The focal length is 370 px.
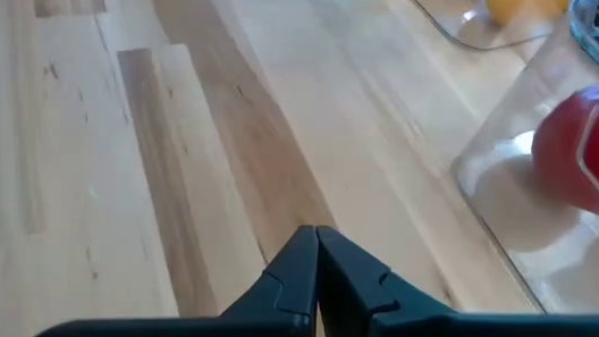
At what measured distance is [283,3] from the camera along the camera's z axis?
0.972 feet

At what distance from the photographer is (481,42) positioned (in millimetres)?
321

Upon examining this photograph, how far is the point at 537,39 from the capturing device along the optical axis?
343mm

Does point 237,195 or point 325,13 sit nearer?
point 237,195

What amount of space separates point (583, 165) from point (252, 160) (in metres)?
0.178

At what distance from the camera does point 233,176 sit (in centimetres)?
20.2

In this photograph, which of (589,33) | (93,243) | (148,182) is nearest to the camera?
(589,33)

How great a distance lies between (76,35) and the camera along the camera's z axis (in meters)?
0.233

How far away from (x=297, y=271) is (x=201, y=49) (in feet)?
0.703

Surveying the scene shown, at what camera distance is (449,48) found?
309 mm

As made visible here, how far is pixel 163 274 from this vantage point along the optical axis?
0.166 metres

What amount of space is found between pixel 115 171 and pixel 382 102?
0.574 feet

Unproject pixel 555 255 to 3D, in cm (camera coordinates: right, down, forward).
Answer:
(14.9, 5.1, 21.8)

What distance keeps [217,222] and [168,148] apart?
0.174 feet

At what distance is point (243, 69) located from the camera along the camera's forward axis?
0.247m

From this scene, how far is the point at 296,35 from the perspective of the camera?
0.912 ft

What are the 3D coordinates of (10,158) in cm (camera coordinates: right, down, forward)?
(-14.7, -0.5, 18.0)

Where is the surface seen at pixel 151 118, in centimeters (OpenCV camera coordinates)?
(-8.6, -2.9, 21.1)

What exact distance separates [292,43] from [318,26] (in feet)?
0.105

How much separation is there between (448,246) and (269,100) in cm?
13.8

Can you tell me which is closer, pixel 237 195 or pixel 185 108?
pixel 237 195

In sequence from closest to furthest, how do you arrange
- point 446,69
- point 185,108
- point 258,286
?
point 258,286 < point 185,108 < point 446,69

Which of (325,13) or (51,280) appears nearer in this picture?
(51,280)
